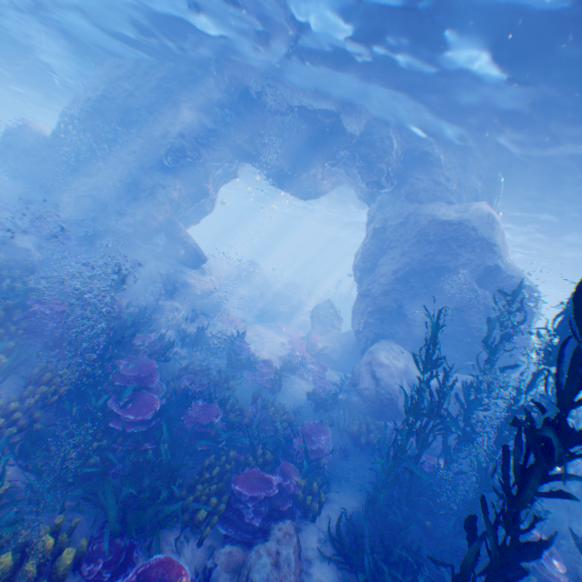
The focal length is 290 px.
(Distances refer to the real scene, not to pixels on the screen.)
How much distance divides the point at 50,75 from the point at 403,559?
32.9 meters

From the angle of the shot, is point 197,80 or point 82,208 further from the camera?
point 82,208

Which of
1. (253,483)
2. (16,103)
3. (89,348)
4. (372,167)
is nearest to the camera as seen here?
(253,483)

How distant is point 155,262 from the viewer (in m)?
16.6

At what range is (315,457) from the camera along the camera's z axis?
881 centimetres

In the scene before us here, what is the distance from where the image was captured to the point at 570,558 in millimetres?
6973

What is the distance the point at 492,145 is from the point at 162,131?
15.7m

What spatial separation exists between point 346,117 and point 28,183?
18.9 metres

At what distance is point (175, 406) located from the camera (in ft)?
29.7

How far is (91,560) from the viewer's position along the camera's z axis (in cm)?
456

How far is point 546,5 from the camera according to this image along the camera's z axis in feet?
21.5

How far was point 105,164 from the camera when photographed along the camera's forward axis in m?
16.2

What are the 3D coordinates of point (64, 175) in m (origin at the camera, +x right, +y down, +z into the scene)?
(-13.13, -6.66, 16.84)

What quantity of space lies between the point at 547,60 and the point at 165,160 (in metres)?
15.0

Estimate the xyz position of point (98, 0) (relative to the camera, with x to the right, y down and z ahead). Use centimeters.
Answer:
(-747, -1128, 1130)

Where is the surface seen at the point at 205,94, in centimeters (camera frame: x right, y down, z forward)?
(-429, -984, 1454)

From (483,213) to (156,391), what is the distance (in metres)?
13.5

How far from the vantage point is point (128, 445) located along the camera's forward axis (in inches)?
261

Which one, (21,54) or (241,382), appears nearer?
(241,382)

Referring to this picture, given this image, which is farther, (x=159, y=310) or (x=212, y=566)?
(x=159, y=310)

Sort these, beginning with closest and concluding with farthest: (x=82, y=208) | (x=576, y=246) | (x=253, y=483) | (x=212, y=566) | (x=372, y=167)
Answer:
1. (x=212, y=566)
2. (x=253, y=483)
3. (x=372, y=167)
4. (x=82, y=208)
5. (x=576, y=246)

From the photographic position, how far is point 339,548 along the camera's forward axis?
6.16 meters

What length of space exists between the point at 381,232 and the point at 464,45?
26.4 feet
